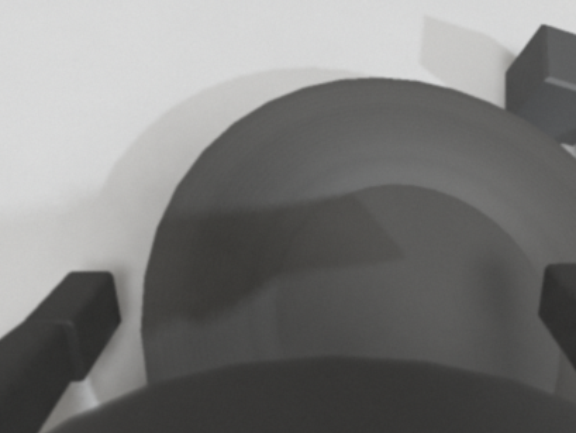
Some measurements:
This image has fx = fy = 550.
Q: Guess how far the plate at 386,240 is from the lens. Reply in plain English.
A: Close to 15.6 centimetres.
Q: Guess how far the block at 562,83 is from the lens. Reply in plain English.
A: Close to 16.8 centimetres.
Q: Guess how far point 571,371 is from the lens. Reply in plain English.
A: Close to 14.5 centimetres.
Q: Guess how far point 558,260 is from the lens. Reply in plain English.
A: Close to 15.9 centimetres.
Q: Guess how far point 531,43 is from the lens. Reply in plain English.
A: Close to 18.4 centimetres.
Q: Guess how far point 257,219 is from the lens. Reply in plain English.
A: Close to 14.6 centimetres.
